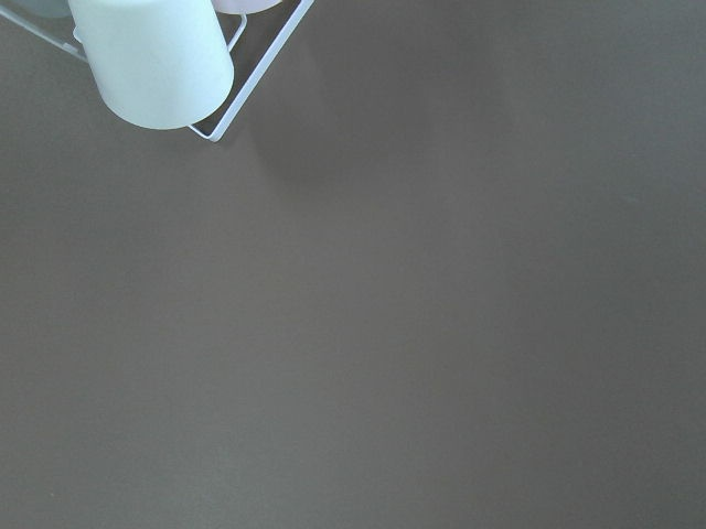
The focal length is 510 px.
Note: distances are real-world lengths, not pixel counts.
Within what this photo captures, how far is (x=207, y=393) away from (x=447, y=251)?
0.198 metres

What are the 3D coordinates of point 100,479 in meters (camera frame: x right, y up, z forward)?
(-0.187, -0.157, 0.379)

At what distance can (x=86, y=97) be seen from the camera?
36.8cm

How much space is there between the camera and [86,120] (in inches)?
14.51

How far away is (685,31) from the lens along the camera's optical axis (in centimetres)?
33.2

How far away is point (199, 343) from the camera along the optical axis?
1.207 feet

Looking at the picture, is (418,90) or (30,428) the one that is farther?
(30,428)

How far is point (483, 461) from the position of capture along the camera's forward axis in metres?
0.357

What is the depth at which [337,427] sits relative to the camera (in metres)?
0.363

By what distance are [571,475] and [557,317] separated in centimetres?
11.0

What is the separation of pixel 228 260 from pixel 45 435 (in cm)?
19.3

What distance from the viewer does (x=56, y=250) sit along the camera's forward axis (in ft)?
1.231

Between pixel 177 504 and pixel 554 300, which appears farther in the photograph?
pixel 177 504

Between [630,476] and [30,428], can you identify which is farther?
[30,428]

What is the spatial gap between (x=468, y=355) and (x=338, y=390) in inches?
3.70

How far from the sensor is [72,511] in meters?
0.378

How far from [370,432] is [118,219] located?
0.236 meters

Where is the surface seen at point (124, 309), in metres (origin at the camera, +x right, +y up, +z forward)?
(-0.166, -0.030, 0.372)

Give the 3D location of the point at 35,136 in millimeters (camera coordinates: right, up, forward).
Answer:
(-232, 96, 373)

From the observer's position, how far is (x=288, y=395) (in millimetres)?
365

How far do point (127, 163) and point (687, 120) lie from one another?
38.2cm
